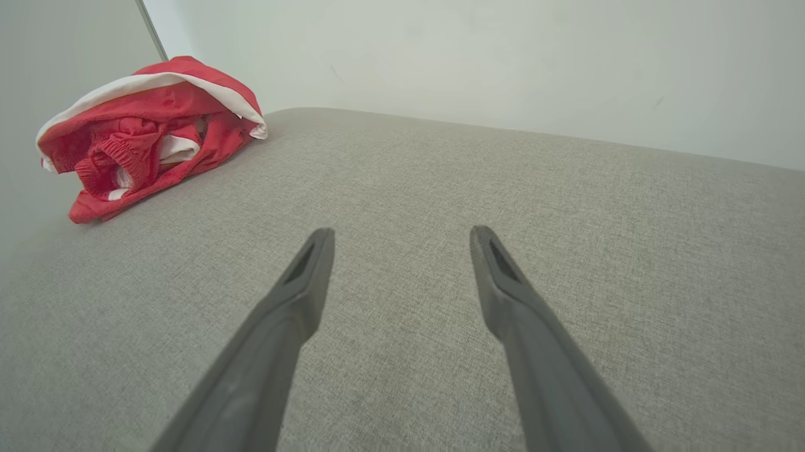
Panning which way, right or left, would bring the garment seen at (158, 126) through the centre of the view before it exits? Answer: left
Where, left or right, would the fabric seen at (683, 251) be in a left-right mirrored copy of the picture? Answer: left
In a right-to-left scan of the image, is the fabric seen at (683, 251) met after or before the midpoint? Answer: before
